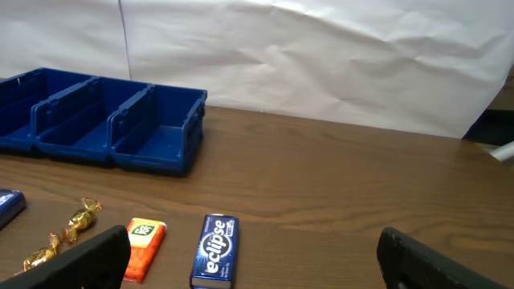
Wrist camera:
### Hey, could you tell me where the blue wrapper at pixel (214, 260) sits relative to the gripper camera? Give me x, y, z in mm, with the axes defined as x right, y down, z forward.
-38, 106, 244

